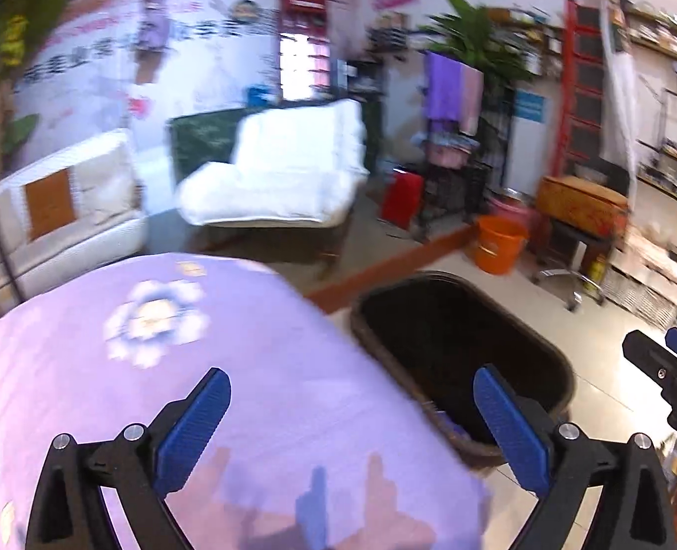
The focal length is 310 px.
closer one (the spot at 345,209, the lilac cloth near 153,395) ... the lilac cloth near 153,395
viewer distance to the spot at 251,235 ... 162.3 centimeters
nearest pick (the bin near 459,345, the spot at 526,422) ... the spot at 526,422
farther target (the spot at 529,148, the spot at 162,318) ... the spot at 529,148
the spot at 480,272 distance to camera ... 160.0 centimeters
the spot at 247,295 z-depth ... 35.4 centimeters
